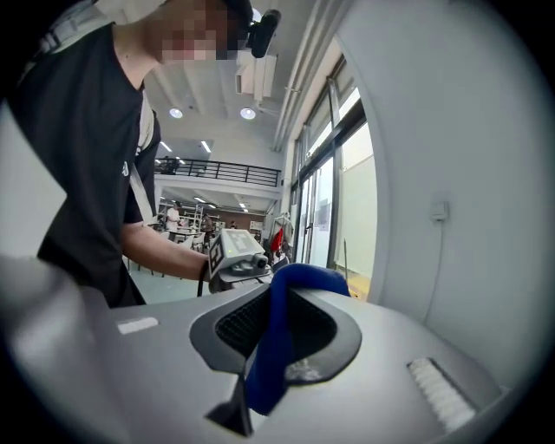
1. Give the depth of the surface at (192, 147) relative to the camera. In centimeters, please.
440.9 centimeters or so.
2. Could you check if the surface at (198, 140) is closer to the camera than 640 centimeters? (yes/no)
Yes
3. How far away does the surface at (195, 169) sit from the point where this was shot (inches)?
That's 185.9 inches.
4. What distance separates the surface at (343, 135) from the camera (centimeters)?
Estimated at 151.4 centimeters.
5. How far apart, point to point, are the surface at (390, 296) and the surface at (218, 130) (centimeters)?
~633.8 centimeters
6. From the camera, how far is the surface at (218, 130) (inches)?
Around 172.6 inches.
